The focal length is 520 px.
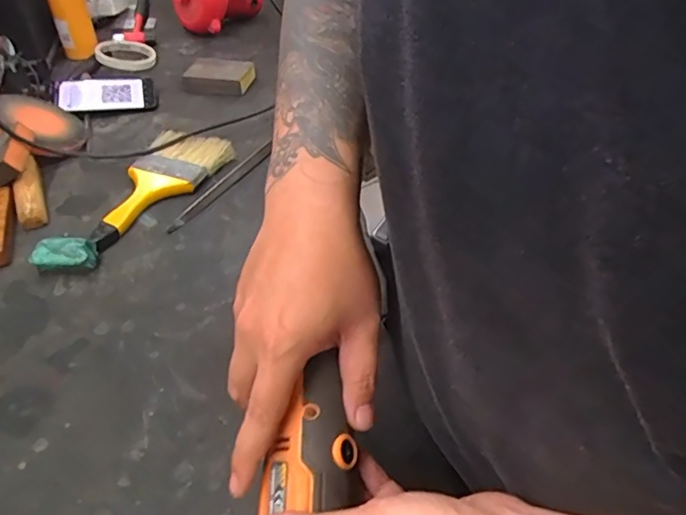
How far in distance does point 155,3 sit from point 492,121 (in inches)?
45.75

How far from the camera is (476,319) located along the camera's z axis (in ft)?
0.750

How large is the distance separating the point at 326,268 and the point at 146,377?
264mm

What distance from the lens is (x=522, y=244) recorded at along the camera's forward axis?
20.1 centimetres

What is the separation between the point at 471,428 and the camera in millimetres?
266

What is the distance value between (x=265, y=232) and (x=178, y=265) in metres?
0.286

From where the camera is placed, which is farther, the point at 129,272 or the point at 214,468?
the point at 129,272

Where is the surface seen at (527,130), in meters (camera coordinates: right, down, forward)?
(0.063, -0.044, 0.184)

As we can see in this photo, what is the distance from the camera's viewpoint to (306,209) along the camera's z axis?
0.979ft

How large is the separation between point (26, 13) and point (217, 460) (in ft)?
3.084

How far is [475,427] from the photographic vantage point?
26.2cm

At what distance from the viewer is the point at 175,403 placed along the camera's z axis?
17.66 inches

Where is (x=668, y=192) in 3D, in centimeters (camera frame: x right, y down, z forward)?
(8.6, -1.7, 14.6)

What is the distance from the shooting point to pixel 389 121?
0.233 metres

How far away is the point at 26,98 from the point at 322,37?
0.637 m

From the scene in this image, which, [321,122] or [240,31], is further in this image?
[240,31]

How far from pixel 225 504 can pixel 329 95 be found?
30.5 cm

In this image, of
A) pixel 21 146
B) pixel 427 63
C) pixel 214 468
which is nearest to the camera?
pixel 427 63

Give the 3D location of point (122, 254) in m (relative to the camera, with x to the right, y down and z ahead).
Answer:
(-0.252, -0.004, 0.575)

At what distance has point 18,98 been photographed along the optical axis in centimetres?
73.7

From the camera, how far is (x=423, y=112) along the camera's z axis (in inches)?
8.10

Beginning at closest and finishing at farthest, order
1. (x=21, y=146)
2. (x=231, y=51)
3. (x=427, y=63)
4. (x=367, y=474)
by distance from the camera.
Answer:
1. (x=427, y=63)
2. (x=367, y=474)
3. (x=21, y=146)
4. (x=231, y=51)

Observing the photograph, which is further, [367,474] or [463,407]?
[367,474]
